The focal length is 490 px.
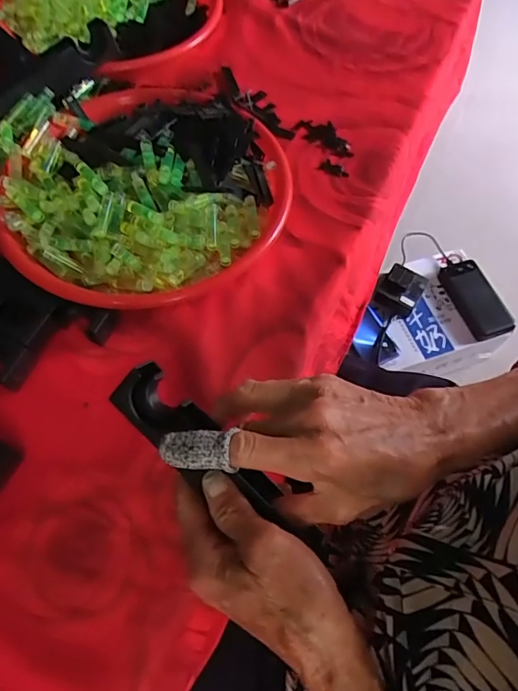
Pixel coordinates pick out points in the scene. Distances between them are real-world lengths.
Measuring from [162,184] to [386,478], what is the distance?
0.984 feet

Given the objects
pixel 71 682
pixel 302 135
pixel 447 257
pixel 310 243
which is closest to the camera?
pixel 71 682

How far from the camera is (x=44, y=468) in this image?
35.8 cm

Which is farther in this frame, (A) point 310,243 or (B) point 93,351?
(A) point 310,243

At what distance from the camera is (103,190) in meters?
0.418

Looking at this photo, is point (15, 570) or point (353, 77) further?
point (353, 77)

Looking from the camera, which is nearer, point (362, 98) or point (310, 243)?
point (310, 243)

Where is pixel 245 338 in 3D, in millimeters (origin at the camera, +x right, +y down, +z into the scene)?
(-10, -6, 398)

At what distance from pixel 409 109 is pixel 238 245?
27.3cm

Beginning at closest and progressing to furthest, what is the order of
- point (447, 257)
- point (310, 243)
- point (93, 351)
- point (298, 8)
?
1. point (93, 351)
2. point (310, 243)
3. point (298, 8)
4. point (447, 257)

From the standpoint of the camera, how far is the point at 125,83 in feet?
1.785

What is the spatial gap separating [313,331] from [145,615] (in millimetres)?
233

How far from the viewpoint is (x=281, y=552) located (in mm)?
257

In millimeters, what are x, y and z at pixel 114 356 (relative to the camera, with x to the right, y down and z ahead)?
(-114, 8, 397)

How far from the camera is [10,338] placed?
14.95 inches

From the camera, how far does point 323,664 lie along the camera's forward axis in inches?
9.46

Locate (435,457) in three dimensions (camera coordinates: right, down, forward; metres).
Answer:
(0.101, 0.063, 0.275)

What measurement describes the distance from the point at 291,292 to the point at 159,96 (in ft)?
0.821

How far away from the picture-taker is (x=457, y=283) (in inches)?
34.95

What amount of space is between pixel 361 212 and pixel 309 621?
1.142 feet

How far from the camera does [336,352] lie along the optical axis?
50.0cm

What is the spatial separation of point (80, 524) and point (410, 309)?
683mm

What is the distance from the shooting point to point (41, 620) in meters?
0.313
